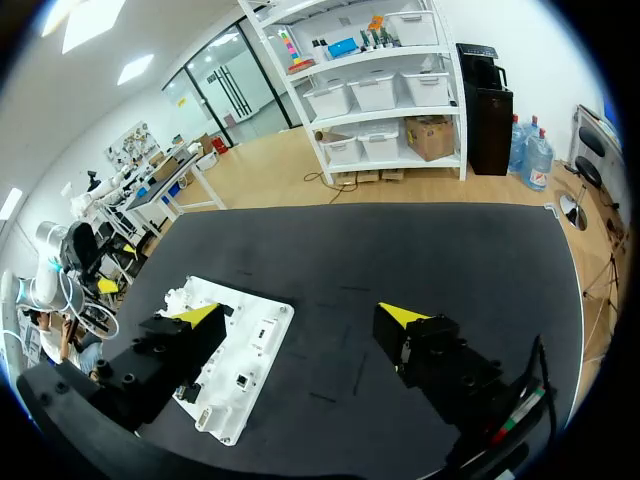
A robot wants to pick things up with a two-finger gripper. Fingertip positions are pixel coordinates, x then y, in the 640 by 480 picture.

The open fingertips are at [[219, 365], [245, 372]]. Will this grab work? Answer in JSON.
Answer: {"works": false, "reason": "finger_hits_object"}

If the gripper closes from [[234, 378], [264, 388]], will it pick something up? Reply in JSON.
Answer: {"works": true}

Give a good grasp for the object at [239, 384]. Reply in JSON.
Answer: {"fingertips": [[232, 388], [265, 376]]}

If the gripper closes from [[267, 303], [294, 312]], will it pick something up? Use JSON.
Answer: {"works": false, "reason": "misses"}

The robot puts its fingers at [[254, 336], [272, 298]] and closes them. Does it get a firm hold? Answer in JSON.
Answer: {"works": false, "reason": "finger_hits_object"}

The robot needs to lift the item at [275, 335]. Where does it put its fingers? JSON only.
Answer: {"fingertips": [[247, 332], [287, 347]]}

